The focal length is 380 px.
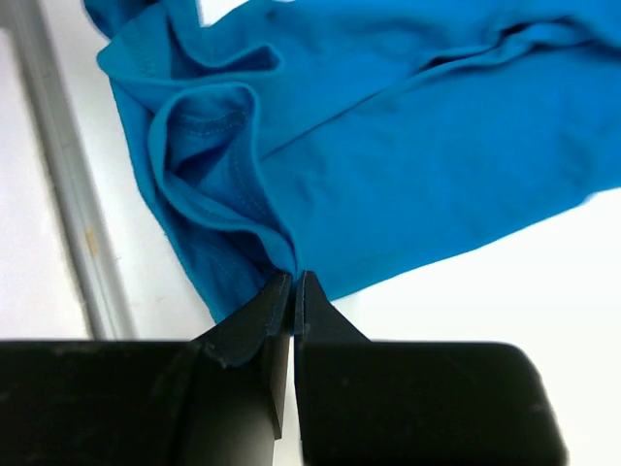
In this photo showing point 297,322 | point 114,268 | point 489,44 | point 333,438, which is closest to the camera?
point 333,438

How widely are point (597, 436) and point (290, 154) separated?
0.27m

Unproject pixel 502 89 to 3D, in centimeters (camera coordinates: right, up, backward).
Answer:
(12.9, 10.0, -25.4)

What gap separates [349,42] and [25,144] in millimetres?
255

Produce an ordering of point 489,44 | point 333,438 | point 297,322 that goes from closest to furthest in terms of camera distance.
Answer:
point 333,438 < point 297,322 < point 489,44

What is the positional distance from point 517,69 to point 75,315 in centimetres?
35.7

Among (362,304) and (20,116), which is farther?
(20,116)

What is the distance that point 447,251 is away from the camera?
9.92 inches

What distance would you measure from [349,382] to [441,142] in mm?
248

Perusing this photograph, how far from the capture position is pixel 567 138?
0.808 feet

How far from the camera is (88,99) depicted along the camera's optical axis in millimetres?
285

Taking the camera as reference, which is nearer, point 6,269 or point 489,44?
point 489,44

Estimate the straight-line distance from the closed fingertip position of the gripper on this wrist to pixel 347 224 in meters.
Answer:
0.11

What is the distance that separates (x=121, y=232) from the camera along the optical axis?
10.94 inches

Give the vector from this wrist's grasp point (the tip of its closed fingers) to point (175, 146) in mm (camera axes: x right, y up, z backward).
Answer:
(-65, 65, -48)

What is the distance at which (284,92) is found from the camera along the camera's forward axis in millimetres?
260

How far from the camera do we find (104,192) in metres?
0.28

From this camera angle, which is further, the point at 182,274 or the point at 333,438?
the point at 182,274

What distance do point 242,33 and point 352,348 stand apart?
10.76 inches

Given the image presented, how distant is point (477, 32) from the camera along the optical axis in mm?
248

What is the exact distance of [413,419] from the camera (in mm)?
31

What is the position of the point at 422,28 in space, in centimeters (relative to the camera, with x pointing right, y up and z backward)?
(7.4, 14.0, -25.1)

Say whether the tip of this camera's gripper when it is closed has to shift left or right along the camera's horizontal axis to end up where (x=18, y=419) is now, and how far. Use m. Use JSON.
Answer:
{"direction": "left", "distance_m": 0.018}

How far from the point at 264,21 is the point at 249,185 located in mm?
141

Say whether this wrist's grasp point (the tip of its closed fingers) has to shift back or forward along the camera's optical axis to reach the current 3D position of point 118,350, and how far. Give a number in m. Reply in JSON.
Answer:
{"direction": "back", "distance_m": 0.115}

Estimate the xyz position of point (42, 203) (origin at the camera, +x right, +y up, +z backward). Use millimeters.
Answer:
(-202, 27, -283)

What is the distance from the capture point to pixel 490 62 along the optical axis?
0.24 meters
